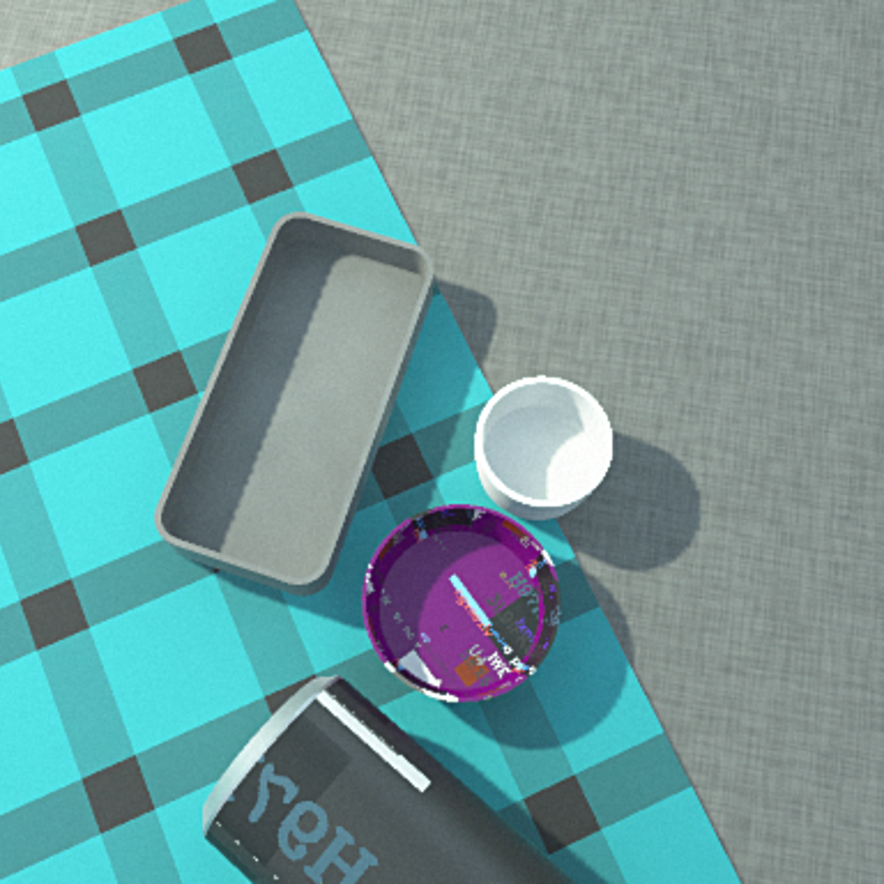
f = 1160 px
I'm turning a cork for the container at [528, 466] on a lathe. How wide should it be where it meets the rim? 3.6 cm
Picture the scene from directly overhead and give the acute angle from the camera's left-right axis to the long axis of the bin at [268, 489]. 72 deg
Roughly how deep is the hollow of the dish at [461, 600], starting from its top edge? 1.3 cm
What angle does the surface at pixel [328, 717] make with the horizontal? 37 deg
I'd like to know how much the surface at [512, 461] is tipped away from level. 0 deg
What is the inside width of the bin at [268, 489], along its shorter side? 4.9 cm
